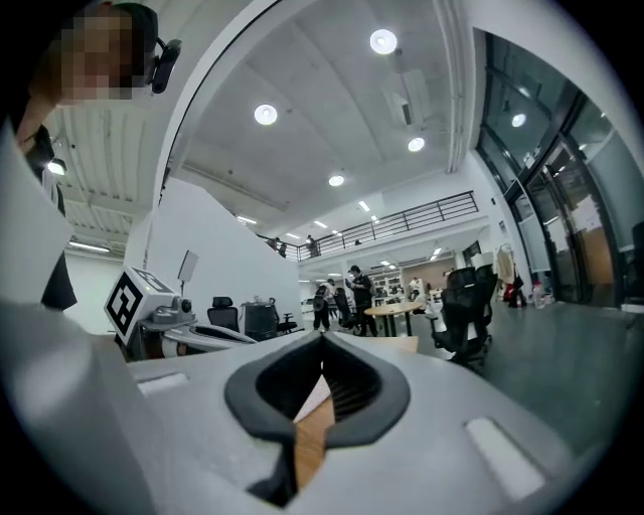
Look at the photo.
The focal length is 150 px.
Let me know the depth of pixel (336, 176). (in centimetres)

About 482.9 centimetres.

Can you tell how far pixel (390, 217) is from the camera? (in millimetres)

About 5359 millimetres.

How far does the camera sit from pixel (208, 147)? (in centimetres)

About 382.1 centimetres.

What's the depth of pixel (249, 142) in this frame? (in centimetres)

About 408.8 centimetres.

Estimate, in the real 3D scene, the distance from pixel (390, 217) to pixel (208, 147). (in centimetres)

About 711.6 centimetres.

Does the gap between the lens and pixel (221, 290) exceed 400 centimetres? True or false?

False.

